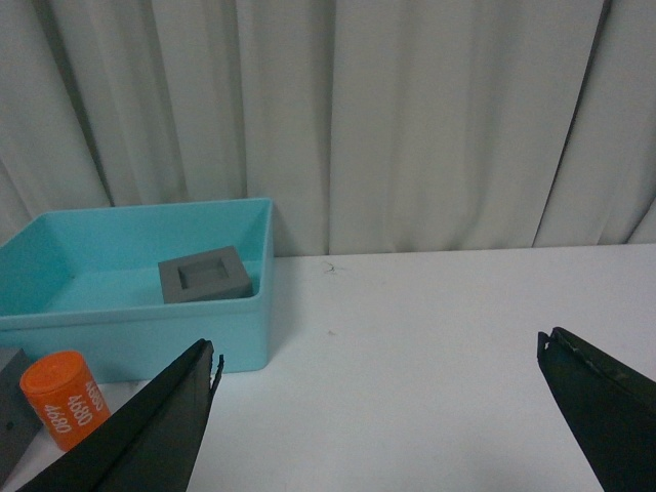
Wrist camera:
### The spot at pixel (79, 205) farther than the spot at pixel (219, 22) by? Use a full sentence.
With the spot at pixel (219, 22) set to zero depth, the spot at pixel (79, 205) sits at 11.7 cm.

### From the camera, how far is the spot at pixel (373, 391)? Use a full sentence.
The distance between the camera and the spot at pixel (373, 391) comes out to 41.1 cm.

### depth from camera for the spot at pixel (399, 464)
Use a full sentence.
The distance between the lens and the spot at pixel (399, 464) is 34.4 cm.

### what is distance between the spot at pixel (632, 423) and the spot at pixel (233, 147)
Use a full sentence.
The spot at pixel (632, 423) and the spot at pixel (233, 147) are 52.3 cm apart.

